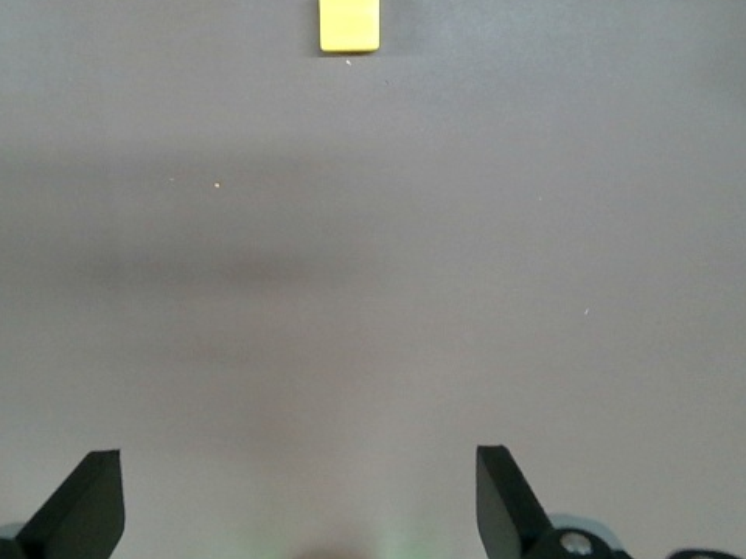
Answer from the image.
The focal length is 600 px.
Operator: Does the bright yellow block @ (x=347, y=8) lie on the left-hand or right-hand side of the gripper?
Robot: right
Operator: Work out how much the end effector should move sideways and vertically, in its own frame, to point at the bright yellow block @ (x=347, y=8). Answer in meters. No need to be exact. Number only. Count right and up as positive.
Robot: (0.02, 0.22)
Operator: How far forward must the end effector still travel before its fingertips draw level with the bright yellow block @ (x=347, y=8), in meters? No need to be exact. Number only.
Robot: 0.38
